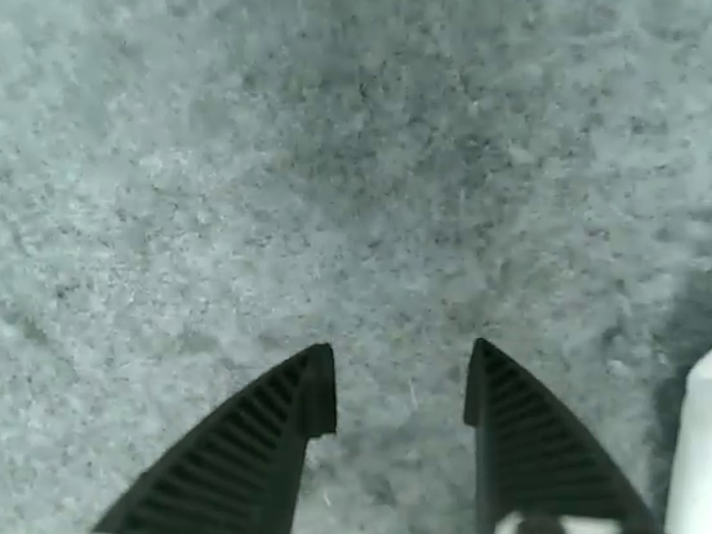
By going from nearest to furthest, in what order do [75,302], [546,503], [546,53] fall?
[546,503]
[546,53]
[75,302]

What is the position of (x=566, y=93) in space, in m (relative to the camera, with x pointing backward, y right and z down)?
(-0.146, 0.053, -0.044)

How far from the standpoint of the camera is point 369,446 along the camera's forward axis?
174mm

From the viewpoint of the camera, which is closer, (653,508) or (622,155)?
(622,155)

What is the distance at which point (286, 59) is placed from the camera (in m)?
0.147

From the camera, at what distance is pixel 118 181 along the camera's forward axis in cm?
15.6

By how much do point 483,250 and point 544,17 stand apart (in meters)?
0.060

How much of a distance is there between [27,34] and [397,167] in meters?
0.098

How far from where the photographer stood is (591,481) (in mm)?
86

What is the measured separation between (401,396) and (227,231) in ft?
0.225

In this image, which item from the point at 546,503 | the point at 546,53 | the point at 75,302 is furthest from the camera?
the point at 75,302

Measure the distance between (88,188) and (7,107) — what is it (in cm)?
2.8

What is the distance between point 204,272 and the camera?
16.2cm

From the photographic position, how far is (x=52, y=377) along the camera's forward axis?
172 mm

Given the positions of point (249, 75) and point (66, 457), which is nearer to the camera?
point (249, 75)

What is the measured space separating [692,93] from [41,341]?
0.614ft

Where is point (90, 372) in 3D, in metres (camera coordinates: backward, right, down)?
(-0.171, -0.077, 0.030)

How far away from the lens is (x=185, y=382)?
0.560 ft

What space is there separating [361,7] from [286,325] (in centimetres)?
8.6

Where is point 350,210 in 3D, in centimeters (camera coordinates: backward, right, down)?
(-15.6, -0.2, -1.5)

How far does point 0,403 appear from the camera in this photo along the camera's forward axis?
0.174 m

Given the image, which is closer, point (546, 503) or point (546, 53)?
point (546, 503)

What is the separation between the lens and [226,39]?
0.146 metres
